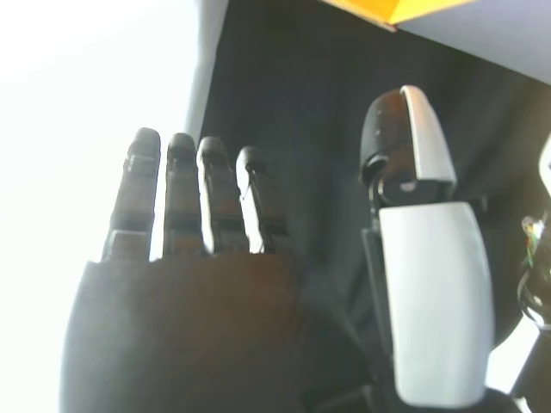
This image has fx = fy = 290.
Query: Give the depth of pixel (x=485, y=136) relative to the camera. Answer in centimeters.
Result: about 70.9 centimeters
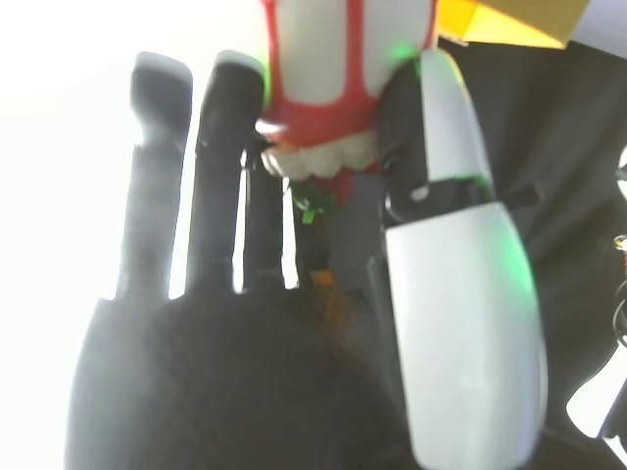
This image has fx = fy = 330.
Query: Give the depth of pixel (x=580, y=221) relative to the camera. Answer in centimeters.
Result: about 73.5 centimeters
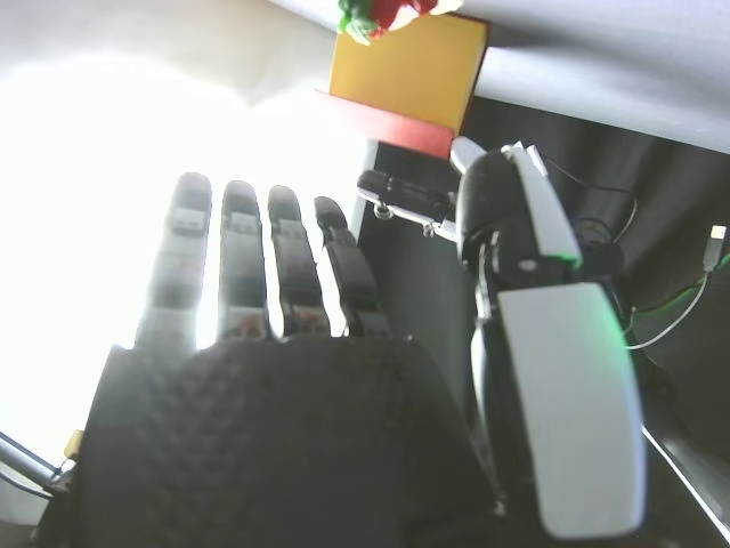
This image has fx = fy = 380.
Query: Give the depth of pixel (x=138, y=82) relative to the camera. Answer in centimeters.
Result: about 50.7 centimeters
